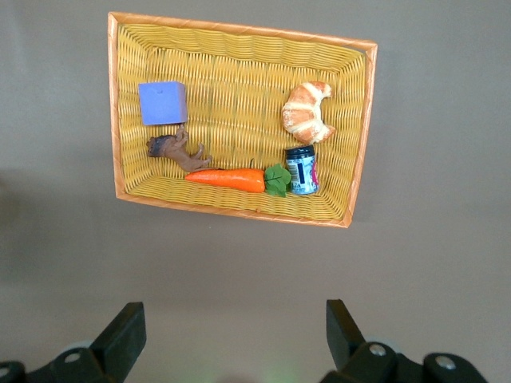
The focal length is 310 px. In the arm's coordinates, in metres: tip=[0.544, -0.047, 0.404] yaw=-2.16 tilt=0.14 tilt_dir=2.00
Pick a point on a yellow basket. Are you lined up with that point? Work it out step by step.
Yellow basket: at (240, 71)
Where the gripper would land: (264, 176)
Offset right in the image ≈ -0.040 m
Offset up in the image ≈ 0.174 m
Image right, in the arm's axes = (cos(yaw), sin(yaw)) = (cos(-2.16), sin(-2.16)) = (-0.556, -0.831)
Image up, in the arm's axes = (-sin(yaw), cos(yaw)) = (0.831, -0.556)
Move = offset right × image right + offset up × image up = -0.040 × (-0.556, -0.831) + 0.174 × (0.831, -0.556) = (0.167, -0.064) m
New position = tip + move = (0.544, -0.047) + (0.167, -0.064) = (0.711, -0.111) m
Distance to move = √(0.167² + (-0.064)²) = 0.179 m
Lined up (within 0.02 m)? 0.179 ≥ 0.02, so no
